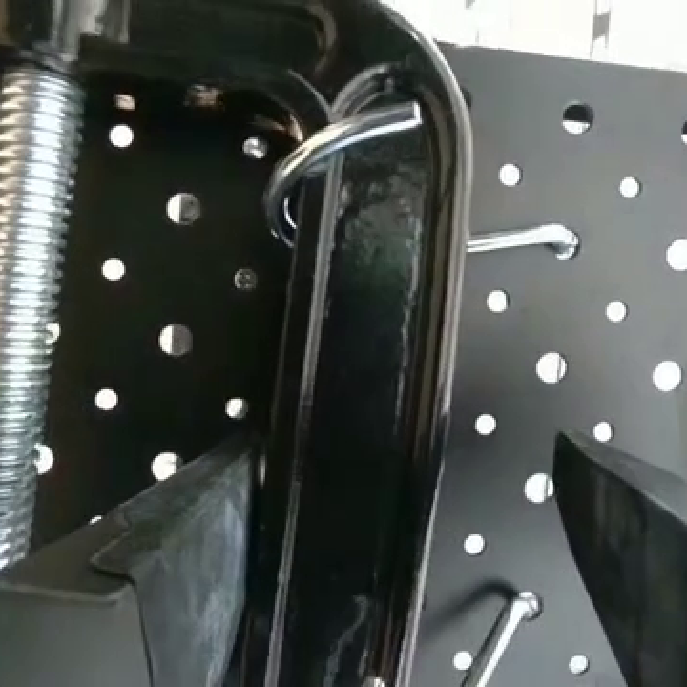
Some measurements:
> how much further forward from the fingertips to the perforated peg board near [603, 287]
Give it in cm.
2.9 cm
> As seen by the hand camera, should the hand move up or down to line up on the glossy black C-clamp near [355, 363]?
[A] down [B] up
B
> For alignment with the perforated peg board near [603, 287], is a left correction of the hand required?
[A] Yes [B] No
B
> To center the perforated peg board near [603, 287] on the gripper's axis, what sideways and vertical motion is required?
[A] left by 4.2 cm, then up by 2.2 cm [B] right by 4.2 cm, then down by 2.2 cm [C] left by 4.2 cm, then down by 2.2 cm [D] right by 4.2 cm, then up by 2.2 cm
D
